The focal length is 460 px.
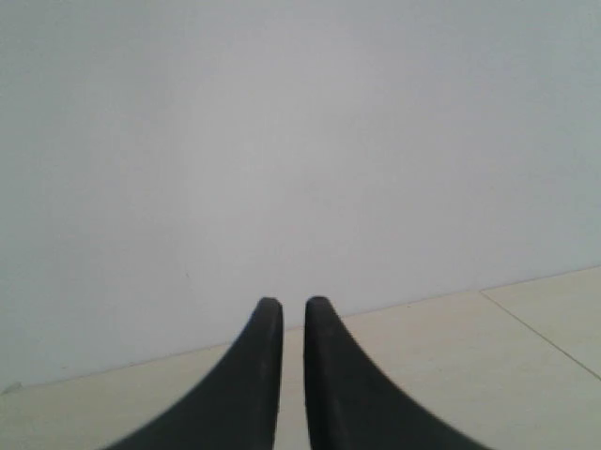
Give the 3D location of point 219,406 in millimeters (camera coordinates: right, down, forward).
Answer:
(-12, 30, 70)

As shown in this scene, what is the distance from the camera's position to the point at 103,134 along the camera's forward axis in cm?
48.0

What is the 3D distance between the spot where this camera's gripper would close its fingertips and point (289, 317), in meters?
0.482

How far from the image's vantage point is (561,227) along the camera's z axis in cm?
63.9

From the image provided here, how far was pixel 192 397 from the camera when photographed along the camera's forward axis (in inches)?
2.87

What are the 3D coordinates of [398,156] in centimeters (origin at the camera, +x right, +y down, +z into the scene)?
(11.9, -5.9, 55.6)

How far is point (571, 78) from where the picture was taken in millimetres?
571

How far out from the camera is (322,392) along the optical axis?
0.257 feet

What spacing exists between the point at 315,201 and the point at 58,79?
295mm

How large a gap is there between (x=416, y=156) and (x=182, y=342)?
364 mm

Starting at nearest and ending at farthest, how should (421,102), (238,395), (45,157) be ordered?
(238,395) < (45,157) < (421,102)

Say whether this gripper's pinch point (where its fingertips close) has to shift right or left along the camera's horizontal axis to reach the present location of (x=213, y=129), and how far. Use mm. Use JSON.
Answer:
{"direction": "left", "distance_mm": 92}

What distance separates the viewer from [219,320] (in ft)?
1.866

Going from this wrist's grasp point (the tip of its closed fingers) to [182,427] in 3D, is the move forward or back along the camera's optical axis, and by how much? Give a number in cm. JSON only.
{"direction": "back", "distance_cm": 5.7}

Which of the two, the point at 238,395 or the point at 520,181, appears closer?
the point at 238,395

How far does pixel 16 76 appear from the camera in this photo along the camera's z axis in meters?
0.446

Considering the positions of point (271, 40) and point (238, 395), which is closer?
point (238, 395)

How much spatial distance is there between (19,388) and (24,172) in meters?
0.258

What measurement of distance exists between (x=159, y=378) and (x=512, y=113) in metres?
0.526

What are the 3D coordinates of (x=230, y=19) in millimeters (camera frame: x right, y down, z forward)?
(-70, -189, 471)

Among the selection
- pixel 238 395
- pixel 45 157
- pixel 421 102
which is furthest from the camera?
pixel 421 102

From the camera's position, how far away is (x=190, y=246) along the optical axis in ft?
1.753

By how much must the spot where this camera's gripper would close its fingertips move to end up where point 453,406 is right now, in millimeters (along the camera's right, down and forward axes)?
(145, 158, 320)

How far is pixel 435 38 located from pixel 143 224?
0.386m

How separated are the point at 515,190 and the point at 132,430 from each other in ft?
1.725

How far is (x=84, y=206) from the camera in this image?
1.633 ft

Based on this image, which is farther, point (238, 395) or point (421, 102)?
point (421, 102)
